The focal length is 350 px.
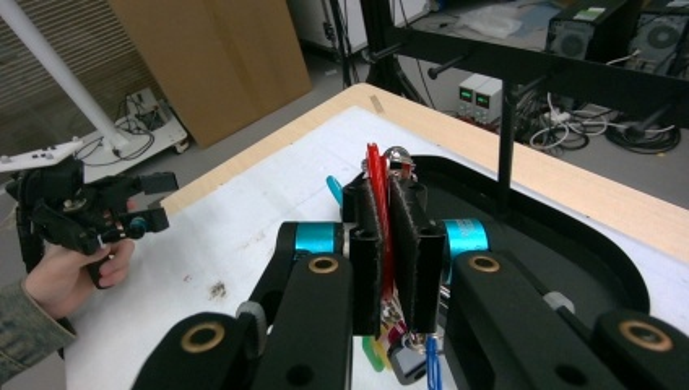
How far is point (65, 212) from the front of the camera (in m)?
0.343

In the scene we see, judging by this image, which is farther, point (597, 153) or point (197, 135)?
point (197, 135)

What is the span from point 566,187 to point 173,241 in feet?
1.639

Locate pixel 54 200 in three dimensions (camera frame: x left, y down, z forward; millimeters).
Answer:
(287, 6, 347)

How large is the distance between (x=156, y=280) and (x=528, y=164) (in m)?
0.487

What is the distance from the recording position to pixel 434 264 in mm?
80

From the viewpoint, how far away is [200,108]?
1.766m

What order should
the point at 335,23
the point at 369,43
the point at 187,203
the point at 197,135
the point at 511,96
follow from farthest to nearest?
the point at 197,135
the point at 369,43
the point at 335,23
the point at 187,203
the point at 511,96

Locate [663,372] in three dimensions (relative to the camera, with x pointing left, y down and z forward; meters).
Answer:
(-0.042, 0.023, 0.046)

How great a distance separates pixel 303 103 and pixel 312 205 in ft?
5.357

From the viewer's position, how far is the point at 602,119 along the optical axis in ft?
4.441

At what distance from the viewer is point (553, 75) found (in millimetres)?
226

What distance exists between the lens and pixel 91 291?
401mm

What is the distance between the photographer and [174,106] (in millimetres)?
1710

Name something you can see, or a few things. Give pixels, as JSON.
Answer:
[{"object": "red tag", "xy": [381, 186]}]

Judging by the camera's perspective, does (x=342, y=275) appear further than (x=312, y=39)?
No

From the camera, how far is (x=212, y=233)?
46.8cm

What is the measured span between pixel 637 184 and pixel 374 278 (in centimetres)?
142.5
